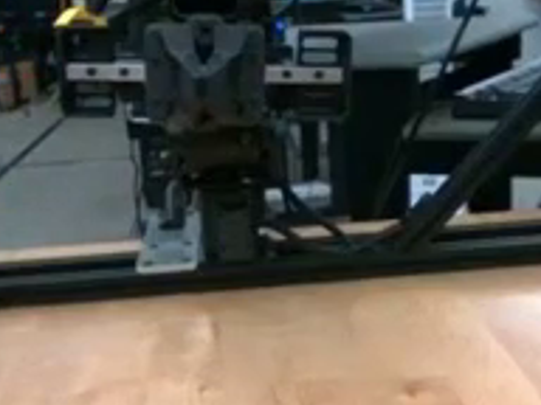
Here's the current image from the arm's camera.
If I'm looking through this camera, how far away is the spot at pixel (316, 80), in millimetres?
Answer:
604
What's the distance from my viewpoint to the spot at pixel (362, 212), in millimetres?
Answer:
1044
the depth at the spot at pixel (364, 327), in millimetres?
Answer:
646
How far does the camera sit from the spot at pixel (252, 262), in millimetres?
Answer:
755
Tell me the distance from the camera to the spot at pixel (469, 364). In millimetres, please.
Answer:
573
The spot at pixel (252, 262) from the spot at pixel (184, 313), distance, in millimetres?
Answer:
84
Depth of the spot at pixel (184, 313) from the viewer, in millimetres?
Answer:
699
